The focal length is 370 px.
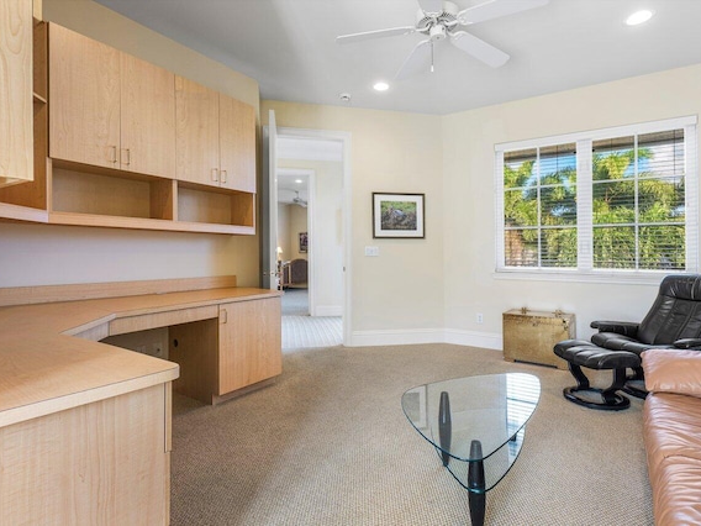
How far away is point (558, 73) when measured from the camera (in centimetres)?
326

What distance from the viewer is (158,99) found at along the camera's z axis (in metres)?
2.50

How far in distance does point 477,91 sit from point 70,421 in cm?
398

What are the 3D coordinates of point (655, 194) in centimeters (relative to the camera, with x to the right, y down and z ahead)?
(283, -63, 331)

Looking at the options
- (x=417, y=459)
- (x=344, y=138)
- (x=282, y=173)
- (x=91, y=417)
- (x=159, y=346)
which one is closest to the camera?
(x=91, y=417)

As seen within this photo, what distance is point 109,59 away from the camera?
88.8 inches

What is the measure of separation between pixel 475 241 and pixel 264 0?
302 centimetres

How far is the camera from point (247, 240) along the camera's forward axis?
137 inches

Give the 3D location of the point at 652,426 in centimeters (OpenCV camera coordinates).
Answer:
(120, 65, 142)

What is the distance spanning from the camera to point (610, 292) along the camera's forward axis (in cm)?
343

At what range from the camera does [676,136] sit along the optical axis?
10.6ft

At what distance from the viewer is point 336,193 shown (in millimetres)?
6514

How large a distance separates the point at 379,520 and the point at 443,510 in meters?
0.27

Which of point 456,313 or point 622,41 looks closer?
point 622,41

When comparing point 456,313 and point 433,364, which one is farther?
point 456,313

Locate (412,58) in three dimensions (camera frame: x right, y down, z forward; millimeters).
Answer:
(451, -1467, 2637)

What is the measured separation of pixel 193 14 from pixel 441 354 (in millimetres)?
3531

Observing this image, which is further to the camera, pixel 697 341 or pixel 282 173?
pixel 282 173

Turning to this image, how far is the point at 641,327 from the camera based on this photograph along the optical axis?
2.93 m

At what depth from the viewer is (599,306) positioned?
11.4 feet

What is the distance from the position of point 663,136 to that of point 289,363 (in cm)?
409

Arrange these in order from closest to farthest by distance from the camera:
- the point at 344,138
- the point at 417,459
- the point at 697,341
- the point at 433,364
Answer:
the point at 417,459
the point at 697,341
the point at 433,364
the point at 344,138

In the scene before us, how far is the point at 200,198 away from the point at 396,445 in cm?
238
